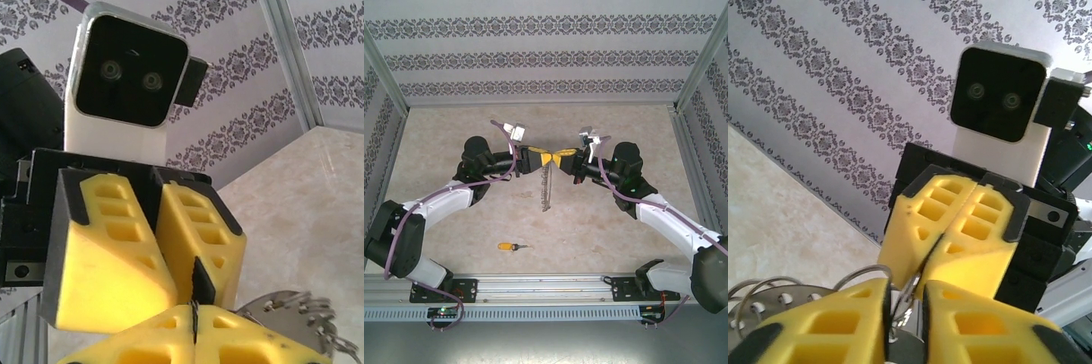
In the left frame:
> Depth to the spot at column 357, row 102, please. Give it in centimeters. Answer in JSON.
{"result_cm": 71.2}
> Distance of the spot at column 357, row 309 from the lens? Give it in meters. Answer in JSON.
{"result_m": 0.386}
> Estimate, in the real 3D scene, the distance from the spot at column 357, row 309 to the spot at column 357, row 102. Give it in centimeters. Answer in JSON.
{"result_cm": 47.7}
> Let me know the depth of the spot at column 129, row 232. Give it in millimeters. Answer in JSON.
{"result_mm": 115}
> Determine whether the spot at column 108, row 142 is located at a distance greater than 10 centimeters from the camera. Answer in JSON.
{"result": true}
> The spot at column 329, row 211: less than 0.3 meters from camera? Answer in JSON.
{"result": false}
